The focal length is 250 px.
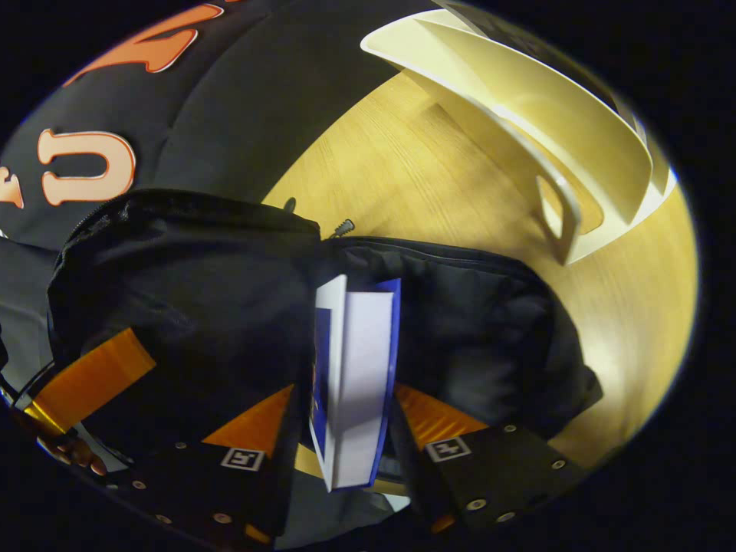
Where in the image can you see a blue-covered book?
[357, 376]

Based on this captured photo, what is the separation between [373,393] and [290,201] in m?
0.51

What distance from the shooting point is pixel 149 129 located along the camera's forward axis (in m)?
0.25

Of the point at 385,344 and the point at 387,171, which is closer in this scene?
the point at 385,344

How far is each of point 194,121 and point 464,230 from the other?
0.51m

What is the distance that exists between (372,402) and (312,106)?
1.794 feet

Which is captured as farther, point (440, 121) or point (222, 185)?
point (222, 185)

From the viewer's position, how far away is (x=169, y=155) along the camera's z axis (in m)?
0.34

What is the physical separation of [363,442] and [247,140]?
1.929ft

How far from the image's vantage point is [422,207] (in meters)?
0.29

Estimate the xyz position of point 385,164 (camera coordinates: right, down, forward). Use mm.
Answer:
(31, -187, 335)

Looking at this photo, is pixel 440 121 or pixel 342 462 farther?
pixel 440 121

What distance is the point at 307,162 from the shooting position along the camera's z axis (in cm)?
49.4

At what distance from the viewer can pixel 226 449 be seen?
0.185 ft

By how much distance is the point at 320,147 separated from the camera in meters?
0.47

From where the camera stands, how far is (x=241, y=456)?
0.180ft

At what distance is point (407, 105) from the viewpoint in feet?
1.03

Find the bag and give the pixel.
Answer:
(196, 268)

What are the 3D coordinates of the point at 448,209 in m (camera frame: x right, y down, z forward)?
(0.094, -0.084, 0.263)

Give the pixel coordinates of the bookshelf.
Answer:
(526, 115)
